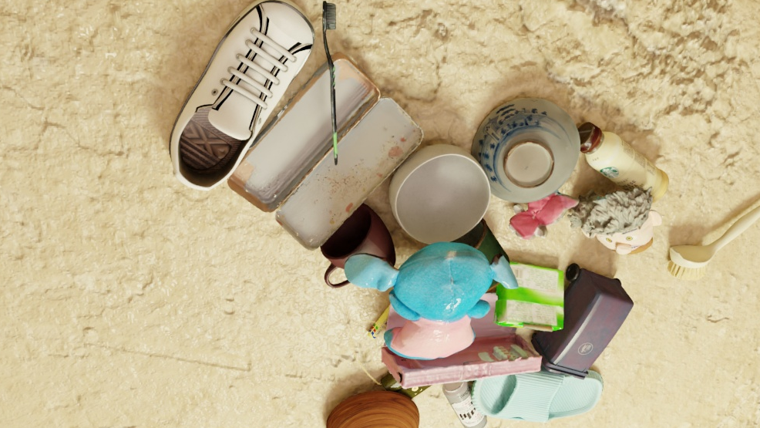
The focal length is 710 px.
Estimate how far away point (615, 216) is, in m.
1.010
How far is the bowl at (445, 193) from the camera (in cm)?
93.9
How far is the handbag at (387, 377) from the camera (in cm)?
106.9
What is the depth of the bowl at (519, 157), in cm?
94.2
